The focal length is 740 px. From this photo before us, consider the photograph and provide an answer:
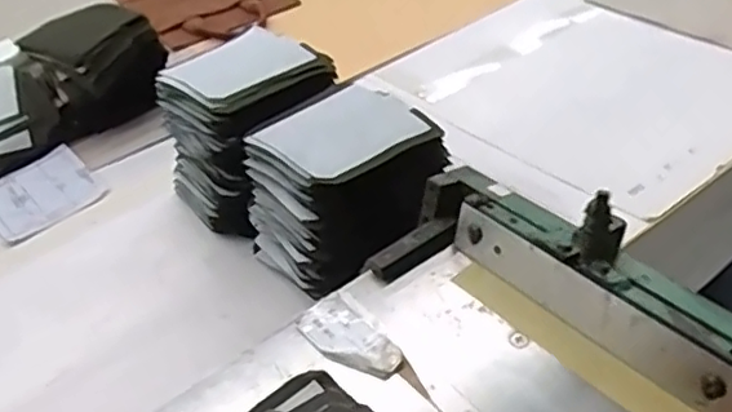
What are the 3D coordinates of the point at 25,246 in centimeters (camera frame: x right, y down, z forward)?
(-37.1, 4.4, 79.3)

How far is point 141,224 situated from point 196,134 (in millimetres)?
138

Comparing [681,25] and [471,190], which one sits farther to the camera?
[681,25]

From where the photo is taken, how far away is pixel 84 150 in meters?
0.933

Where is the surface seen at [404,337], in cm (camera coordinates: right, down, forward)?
(2.6, 8.9, 50.1)

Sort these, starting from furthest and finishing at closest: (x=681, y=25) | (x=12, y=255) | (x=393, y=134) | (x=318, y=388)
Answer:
(x=681, y=25) > (x=12, y=255) > (x=393, y=134) > (x=318, y=388)

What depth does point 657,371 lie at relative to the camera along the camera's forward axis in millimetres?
452

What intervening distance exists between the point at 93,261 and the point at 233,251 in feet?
0.483

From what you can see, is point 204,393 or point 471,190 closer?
point 204,393

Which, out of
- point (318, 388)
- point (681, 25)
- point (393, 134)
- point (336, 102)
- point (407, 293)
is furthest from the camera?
point (681, 25)

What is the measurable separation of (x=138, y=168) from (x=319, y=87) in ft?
1.017

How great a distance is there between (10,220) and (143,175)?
160 millimetres

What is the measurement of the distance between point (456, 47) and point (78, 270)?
592 mm

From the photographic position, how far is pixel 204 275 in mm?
764

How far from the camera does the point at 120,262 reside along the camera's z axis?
769 mm

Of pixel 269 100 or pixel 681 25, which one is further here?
pixel 681 25

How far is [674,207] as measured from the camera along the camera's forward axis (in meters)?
0.741

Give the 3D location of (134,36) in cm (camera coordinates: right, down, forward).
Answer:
(-29.8, -21.8, 93.4)

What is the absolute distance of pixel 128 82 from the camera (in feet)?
2.960

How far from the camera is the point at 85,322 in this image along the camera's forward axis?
73.2 cm

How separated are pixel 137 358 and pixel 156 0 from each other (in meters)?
0.724

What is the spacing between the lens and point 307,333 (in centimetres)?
50.9

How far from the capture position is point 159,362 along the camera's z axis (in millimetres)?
731
